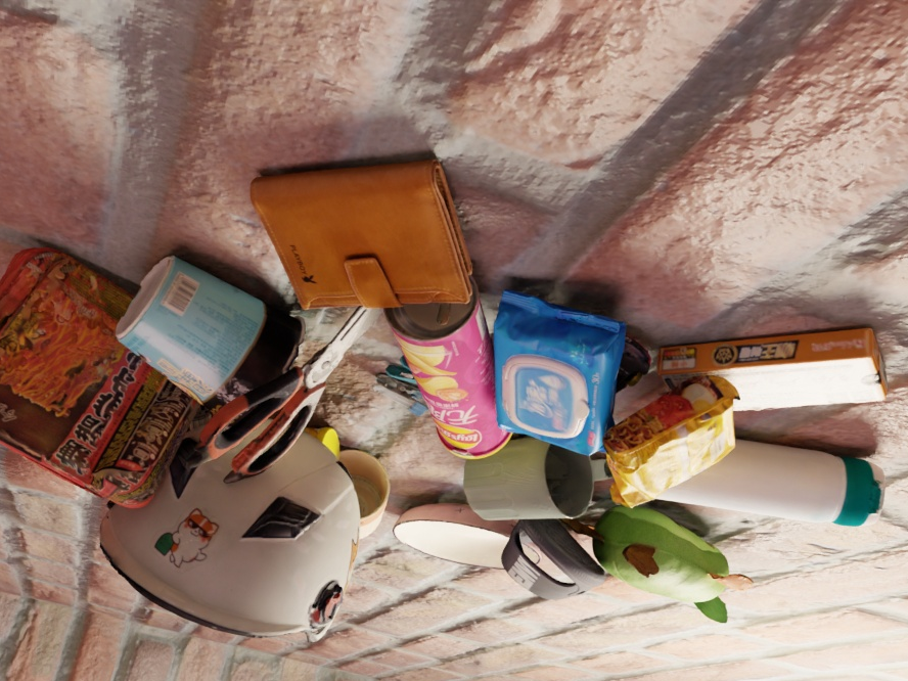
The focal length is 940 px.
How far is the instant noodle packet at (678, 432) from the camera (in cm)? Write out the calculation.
Opposite edges: (608, 470), (738, 394)
Physical span across the view ≈ 11.9 cm
Span in pixels = sqrt((738 - 608)^2 + (470 - 394)^2) = 151 px
Depth = focal length * physical span / span in pixels = 940 * 11.9 / 151 = 74.1 cm
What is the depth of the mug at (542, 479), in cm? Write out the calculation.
Opposite edges: (462, 481), (604, 478)
Physical span across the view ≈ 14.3 cm
Span in pixels = sqrt((604 - 462)^2 + (481 - 478)^2) = 142 px
Depth = focal length * physical span / span in pixels = 940 * 14.3 / 142 = 94.7 cm
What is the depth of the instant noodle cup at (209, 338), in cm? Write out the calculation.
Opposite edges: (136, 293), (284, 372)
Physical span across the view ≈ 13.4 cm
Span in pixels = sqrt((284 - 136)^2 + (372 - 293)^2) = 168 px
Depth = focal length * physical span / span in pixels = 940 * 13.4 / 168 = 75.0 cm
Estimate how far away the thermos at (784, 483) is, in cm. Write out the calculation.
Opposite edges: (672, 487), (877, 517)
Physical span across the view ≈ 18.7 cm
Span in pixels = sqrt((877 - 672)^2 + (517 - 487)^2) = 207 px
Depth = focal length * physical span / span in pixels = 940 * 18.7 / 207 = 84.9 cm
